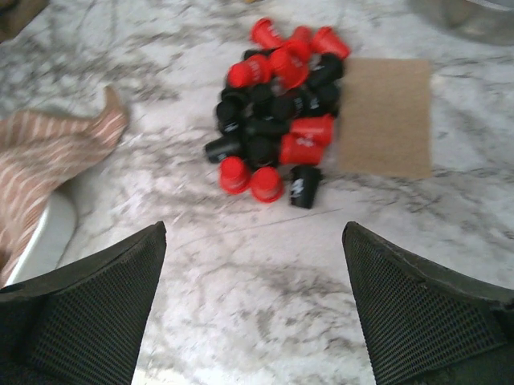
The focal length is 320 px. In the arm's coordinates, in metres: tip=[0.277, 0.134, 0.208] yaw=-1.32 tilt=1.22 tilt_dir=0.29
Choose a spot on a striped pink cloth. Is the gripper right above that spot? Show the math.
Striped pink cloth: pixel (46, 148)
Where the gripper would land: (276, 273)
Offset right in the image ≈ -0.245 m
Offset up in the image ≈ 0.129 m
Image right, in the arm's axes = (cos(yaw), sin(yaw)) = (cos(-1.32), sin(-1.32)) = (0.248, -0.969)
Image up, in the arm's axes = (-sin(yaw), cos(yaw)) = (0.969, 0.248)
Move = offset right × image right + offset up × image up = -0.245 × (0.248, -0.969) + 0.129 × (0.969, 0.248) = (0.064, 0.269) m
Target = tip + move = (0.277, 0.134) + (0.064, 0.269) = (0.341, 0.403) m
Length of the move = √(0.064² + 0.269²) = 0.277 m
Lined up (within 0.02 m)? 0.277 ≥ 0.02, so no
